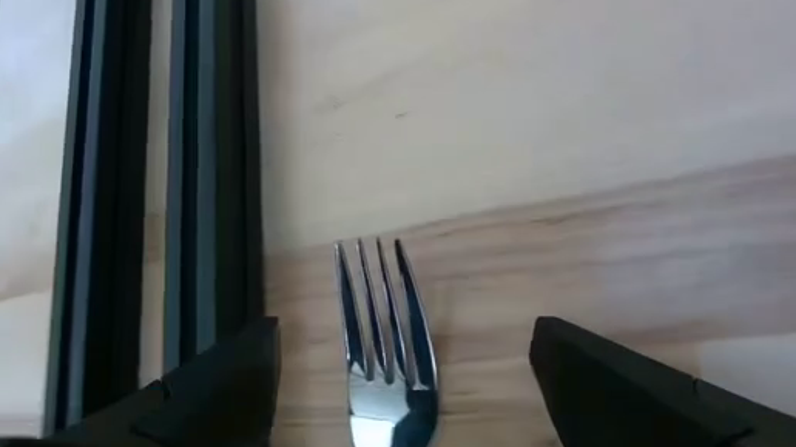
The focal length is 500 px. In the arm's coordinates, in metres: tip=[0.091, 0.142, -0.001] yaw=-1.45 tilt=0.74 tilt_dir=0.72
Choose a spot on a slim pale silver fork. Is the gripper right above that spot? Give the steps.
Slim pale silver fork: pixel (381, 378)
Going straight down, the gripper lands at: (427, 342)
Gap right in the image ~ -0.012 m
Gap up in the image ~ -0.008 m
Image right, in the arm's axes = (cos(yaw), sin(yaw)) = (cos(-1.45), sin(-1.45)) = (0.121, -0.993)
Image up, in the arm's axes = (-sin(yaw), cos(yaw)) = (0.993, 0.121)
Move = gap right * image right + gap up * image up = -0.012 * (0.121, -0.993) + (-0.008) * (0.993, 0.121) = (-0.009, 0.011) m
Target = tip + move = (0.091, 0.142) + (-0.009, 0.011) = (0.082, 0.153) m
Length of the move = sqrt((-0.009)**2 + 0.011**2) = 0.014 m
Lined up (within 0.02 m)? 0.014 < 0.02, so yes
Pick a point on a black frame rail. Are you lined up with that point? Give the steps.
Black frame rail: pixel (175, 202)
Going straight down, the gripper lands at: (427, 342)
Gap right in the image ~ -0.071 m
Gap up in the image ~ 0.043 m
Image right, in the arm's axes = (cos(yaw), sin(yaw)) = (cos(-1.45), sin(-1.45)) = (0.121, -0.993)
Image up, in the arm's axes = (-sin(yaw), cos(yaw)) = (0.993, 0.121)
Move = gap right * image right + gap up * image up = -0.071 * (0.121, -0.993) + 0.043 * (0.993, 0.121) = (0.034, 0.076) m
Target = tip + move = (0.091, 0.142) + (0.034, 0.076) = (0.125, 0.218) m
Length of the move = sqrt(0.034**2 + 0.076**2) = 0.083 m
Lined up (within 0.02 m)? 0.083 >= 0.02, so no
